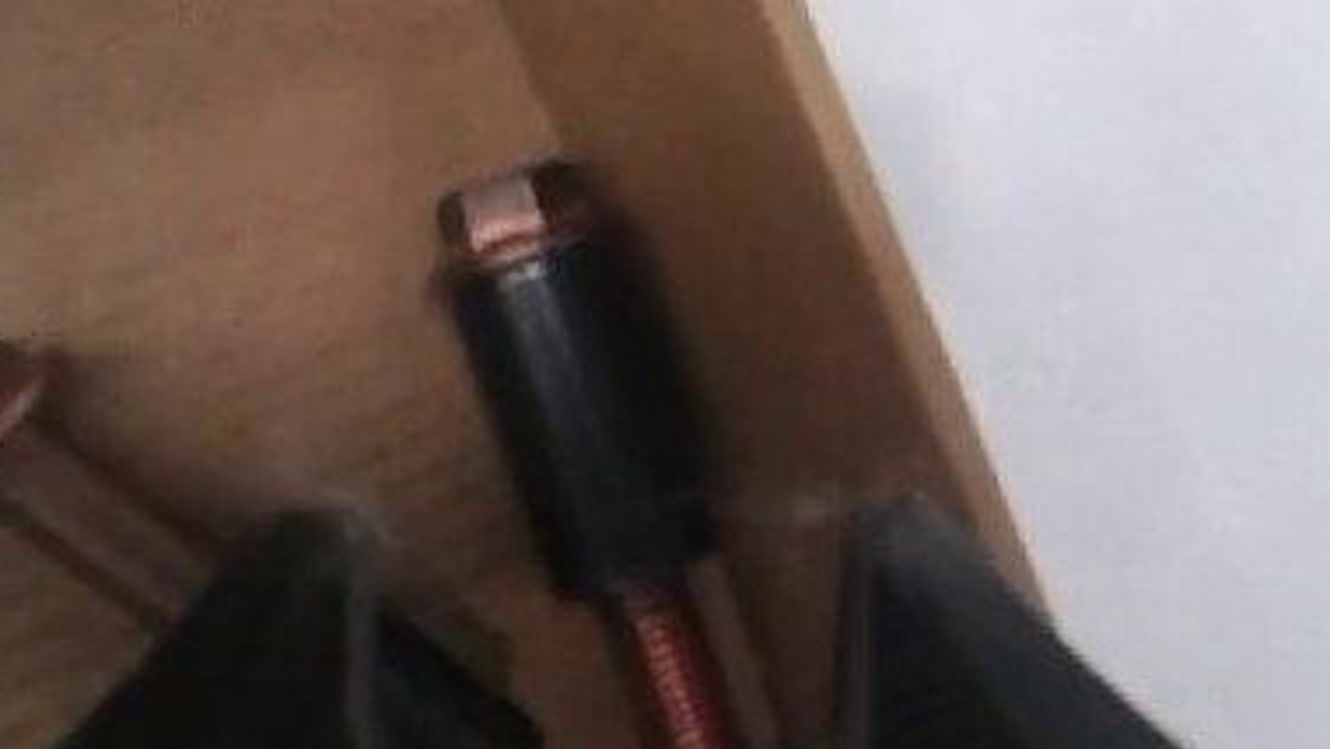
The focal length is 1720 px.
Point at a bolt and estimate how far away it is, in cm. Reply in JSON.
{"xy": [572, 348], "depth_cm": 17.7}
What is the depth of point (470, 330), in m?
0.180
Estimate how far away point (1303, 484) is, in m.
0.238
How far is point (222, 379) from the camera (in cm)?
18.6
